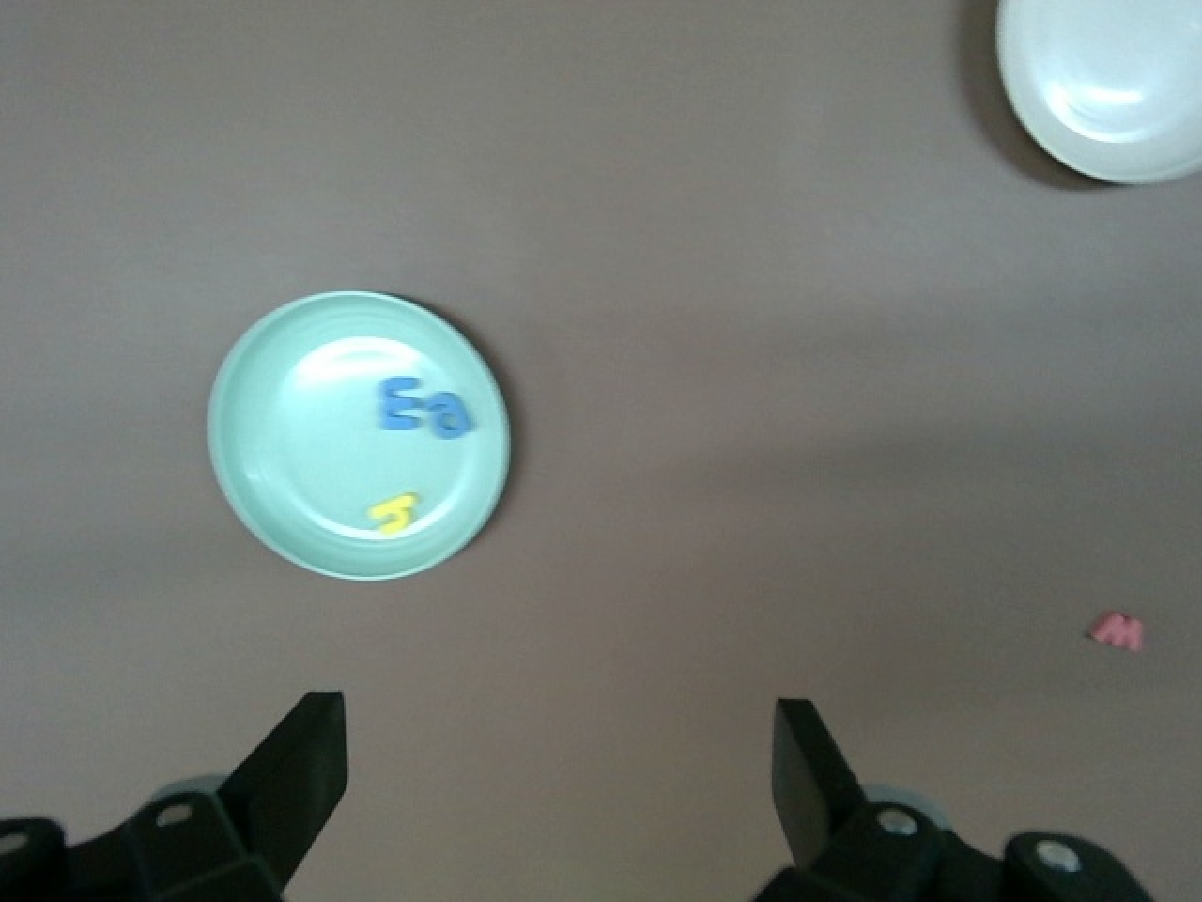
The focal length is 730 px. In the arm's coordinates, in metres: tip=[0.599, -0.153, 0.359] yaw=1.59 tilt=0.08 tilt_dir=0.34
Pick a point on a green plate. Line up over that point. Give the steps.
Green plate: pixel (361, 423)
Going straight down, the gripper lands at: (578, 461)
Offset right in the picture: about -0.152 m
Offset up in the picture: about 0.032 m
Picture right, in the arm's axes = (cos(yaw), sin(yaw)) = (cos(1.59), sin(1.59)) = (-0.019, 1.000)
Picture up, in the arm's axes = (-sin(yaw), cos(yaw)) = (-1.000, -0.019)
Move = offset right * picture right + offset up * picture up = -0.152 * (-0.019, 1.000) + 0.032 * (-1.000, -0.019) = (-0.029, -0.153) m
Goal = tip + move = (0.599, -0.153) + (-0.029, -0.153) = (0.570, -0.306) m
Length of the move = sqrt((-0.029)^2 + (-0.153)^2) = 0.156 m
Lined up to begin with (within 0.02 m)? 0.156 >= 0.02, so no
